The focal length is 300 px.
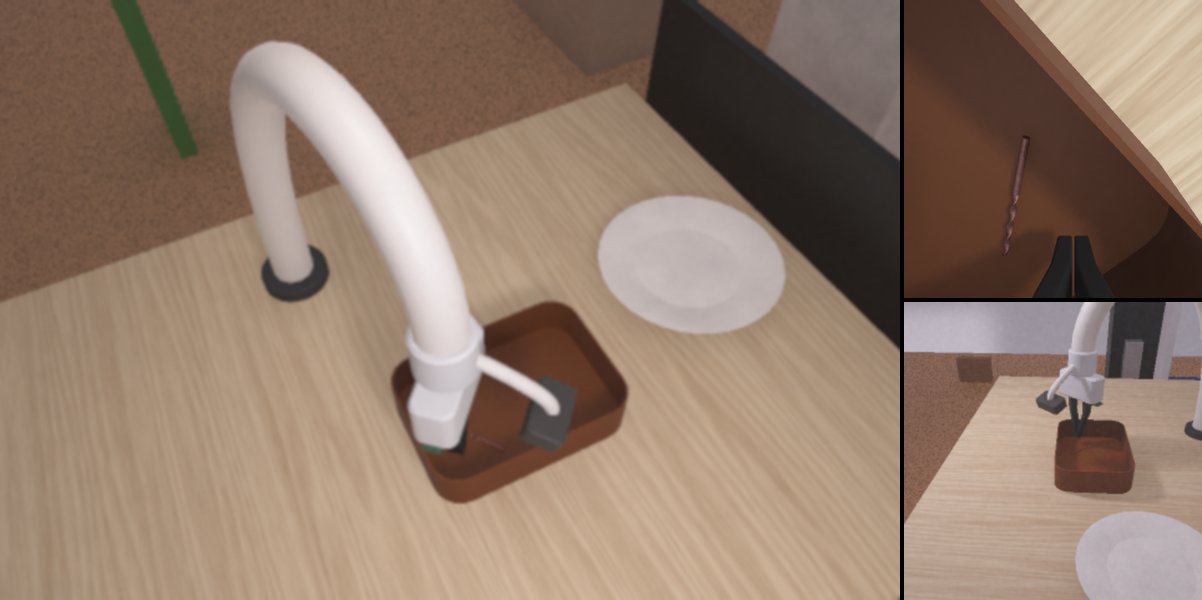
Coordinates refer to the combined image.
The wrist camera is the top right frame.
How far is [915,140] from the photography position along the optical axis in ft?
0.47

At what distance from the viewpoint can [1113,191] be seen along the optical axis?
0.484ft

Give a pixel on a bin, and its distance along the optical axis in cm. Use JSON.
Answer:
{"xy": [951, 168], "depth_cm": 14.8}

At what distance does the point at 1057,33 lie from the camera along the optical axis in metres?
0.12

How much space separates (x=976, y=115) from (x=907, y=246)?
0.277 ft

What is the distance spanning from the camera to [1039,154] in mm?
142

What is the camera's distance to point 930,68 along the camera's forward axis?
131mm

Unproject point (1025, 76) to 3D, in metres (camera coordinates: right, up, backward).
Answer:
(-0.012, 0.031, -0.129)

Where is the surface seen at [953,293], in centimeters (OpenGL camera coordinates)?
(-5.6, -8.2, -17.7)

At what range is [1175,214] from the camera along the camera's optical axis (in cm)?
13.9

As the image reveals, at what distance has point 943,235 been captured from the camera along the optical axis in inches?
6.39

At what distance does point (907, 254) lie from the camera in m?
0.17
